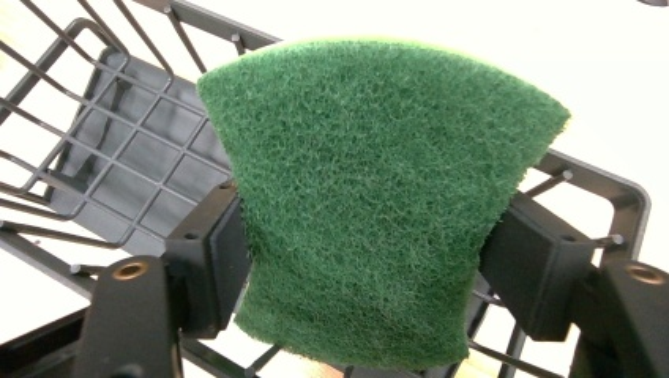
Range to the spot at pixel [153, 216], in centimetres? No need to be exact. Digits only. 17
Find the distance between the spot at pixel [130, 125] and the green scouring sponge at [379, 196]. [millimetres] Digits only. 145
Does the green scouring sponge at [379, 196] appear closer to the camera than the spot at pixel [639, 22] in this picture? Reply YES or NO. YES
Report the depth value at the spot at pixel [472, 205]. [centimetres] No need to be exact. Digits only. 7
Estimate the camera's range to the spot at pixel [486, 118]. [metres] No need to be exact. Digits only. 0.06
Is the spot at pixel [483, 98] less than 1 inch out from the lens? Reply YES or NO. NO
